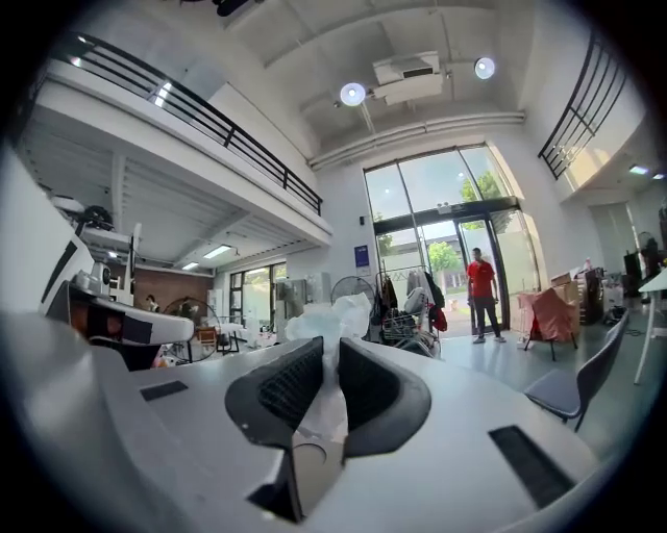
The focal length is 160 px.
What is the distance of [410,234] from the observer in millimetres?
3321

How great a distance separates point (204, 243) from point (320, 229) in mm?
2820

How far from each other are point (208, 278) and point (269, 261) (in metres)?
3.295

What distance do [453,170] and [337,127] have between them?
3517mm

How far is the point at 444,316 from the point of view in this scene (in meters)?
2.420

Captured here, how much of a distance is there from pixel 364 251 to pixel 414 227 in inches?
50.26

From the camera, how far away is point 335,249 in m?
3.784

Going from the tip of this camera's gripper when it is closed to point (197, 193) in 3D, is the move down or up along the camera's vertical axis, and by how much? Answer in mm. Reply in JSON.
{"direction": "up", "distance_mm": 1108}

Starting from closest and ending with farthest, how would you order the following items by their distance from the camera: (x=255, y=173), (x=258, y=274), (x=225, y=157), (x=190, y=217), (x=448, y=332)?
(x=225, y=157), (x=255, y=173), (x=190, y=217), (x=448, y=332), (x=258, y=274)

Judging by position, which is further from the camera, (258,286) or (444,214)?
(258,286)

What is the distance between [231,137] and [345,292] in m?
3.624

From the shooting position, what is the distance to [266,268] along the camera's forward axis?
203.08 inches

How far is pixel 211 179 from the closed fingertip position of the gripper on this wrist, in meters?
2.120

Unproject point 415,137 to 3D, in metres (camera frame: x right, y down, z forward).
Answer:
(2.097, -3.202, 3.127)

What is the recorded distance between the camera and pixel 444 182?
3.099 m

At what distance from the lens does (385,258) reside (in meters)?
3.467

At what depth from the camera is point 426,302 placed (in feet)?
6.674

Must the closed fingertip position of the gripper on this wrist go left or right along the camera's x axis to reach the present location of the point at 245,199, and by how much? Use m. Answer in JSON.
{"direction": "left", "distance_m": 1.137}

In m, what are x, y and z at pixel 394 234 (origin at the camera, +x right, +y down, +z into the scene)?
(1.415, -0.656, 3.472)

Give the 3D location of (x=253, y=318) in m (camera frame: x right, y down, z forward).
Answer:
(-2.578, 1.791, 4.665)

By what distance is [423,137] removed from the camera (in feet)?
10.298

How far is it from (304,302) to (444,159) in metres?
4.963

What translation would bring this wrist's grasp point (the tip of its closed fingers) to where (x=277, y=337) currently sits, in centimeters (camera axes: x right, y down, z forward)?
(-133.3, 176.1, 339.2)

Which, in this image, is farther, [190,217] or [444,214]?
[444,214]

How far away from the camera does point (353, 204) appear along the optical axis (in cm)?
379.0

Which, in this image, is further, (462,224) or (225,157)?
(462,224)

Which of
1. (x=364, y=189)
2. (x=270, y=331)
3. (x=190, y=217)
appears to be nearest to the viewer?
(x=190, y=217)
